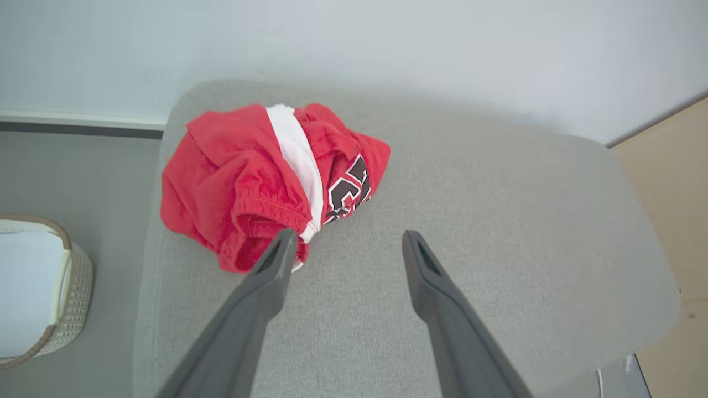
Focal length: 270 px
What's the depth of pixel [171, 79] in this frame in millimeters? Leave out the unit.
496
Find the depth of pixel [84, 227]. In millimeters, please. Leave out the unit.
519
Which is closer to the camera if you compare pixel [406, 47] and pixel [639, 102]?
pixel [406, 47]
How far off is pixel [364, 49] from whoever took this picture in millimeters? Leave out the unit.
453
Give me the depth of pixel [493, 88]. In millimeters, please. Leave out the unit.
519
